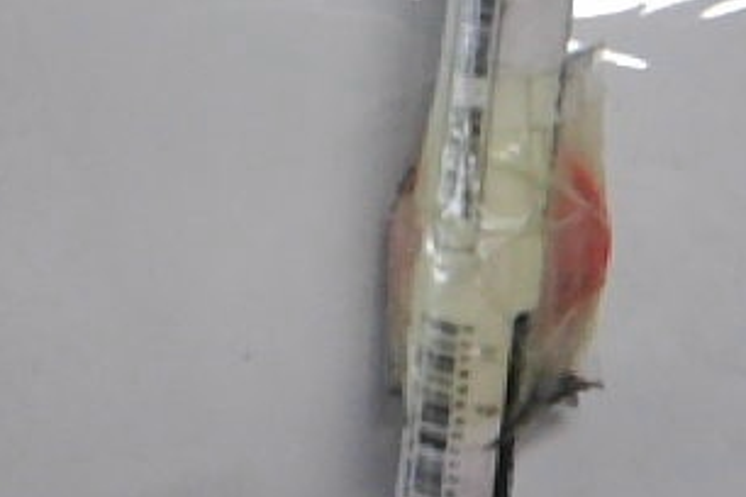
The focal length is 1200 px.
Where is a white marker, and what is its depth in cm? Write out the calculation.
Pixel: (486, 164)
Endpoints: (420, 210), (541, 225)
Size in pixels = √((541 - 420)² + (225 - 210)²) = 122 px
True size ≈ 1.5 cm
Distance = focal length × true size / size in pixels = 1200 × 1.5 / 122 = 14.8 cm
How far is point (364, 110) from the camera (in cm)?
16.4
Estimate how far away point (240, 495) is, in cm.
17.0
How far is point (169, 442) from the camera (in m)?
0.169
